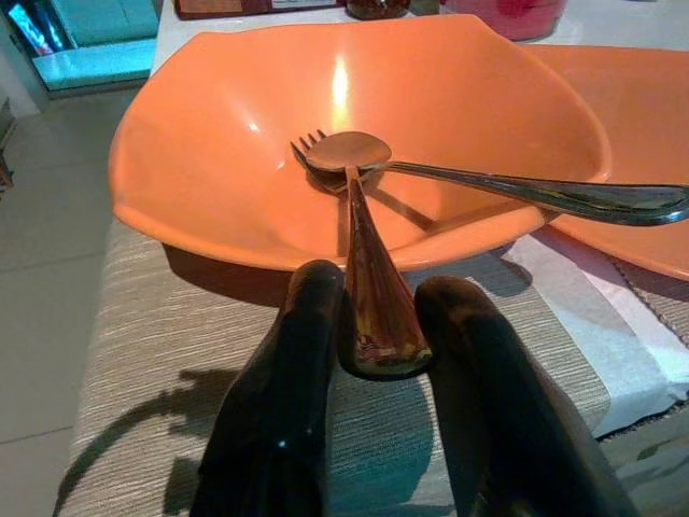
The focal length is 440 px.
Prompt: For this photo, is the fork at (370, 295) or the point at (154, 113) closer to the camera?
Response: The fork at (370, 295).

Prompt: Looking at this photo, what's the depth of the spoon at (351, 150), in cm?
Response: 21.3 centimeters.

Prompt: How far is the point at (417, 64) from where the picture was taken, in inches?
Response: 8.8 inches.

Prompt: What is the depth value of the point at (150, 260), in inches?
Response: 7.6 inches.

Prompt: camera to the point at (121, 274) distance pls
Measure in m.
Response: 0.189 meters.

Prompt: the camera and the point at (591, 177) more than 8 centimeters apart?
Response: Yep.

